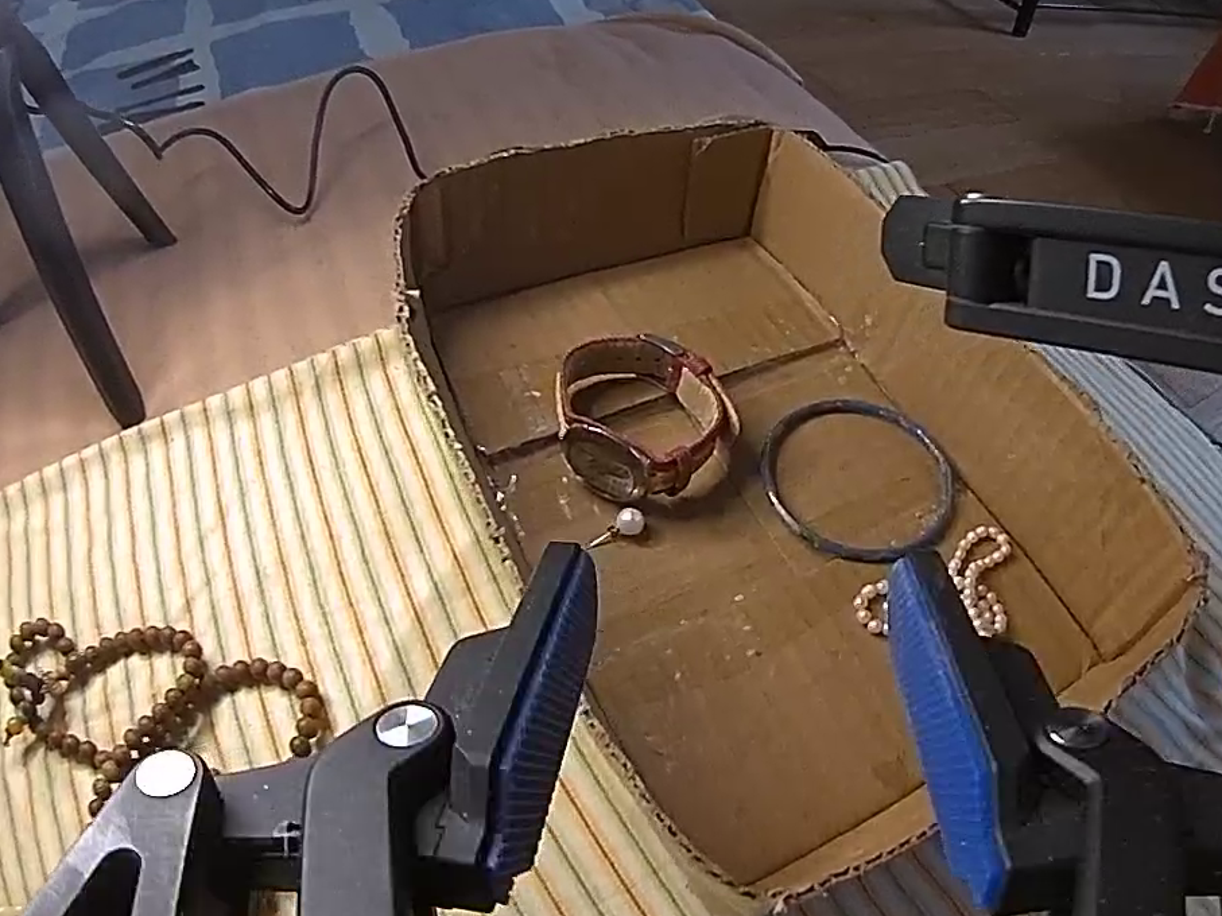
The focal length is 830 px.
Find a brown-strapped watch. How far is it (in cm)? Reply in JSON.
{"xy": [609, 465], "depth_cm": 26.0}
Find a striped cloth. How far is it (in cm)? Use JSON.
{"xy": [249, 503], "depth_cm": 24.7}
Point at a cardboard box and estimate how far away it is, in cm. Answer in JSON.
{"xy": [744, 697], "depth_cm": 22.7}
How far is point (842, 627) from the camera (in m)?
0.25
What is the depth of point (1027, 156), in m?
1.22
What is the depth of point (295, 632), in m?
0.22
